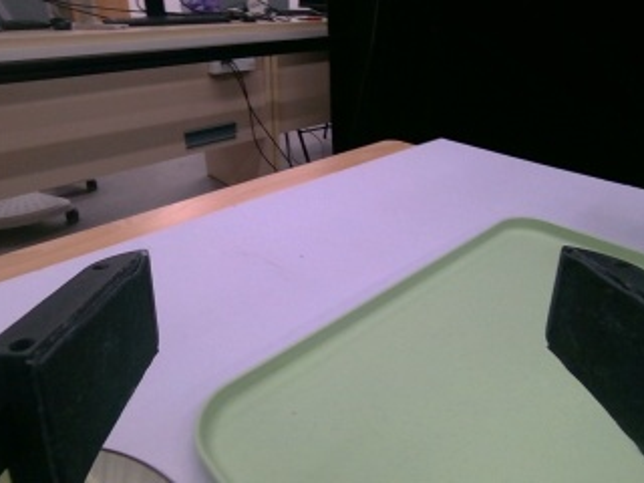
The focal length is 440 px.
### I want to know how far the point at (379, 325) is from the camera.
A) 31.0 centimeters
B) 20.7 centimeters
A

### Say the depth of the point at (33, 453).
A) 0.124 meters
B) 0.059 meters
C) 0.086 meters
B

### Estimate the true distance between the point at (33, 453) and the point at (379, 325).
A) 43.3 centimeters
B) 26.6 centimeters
B

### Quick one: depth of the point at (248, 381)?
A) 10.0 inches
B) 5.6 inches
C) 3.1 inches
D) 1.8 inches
A

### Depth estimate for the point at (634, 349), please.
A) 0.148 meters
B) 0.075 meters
B

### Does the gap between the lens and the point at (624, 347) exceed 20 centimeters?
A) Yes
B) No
B

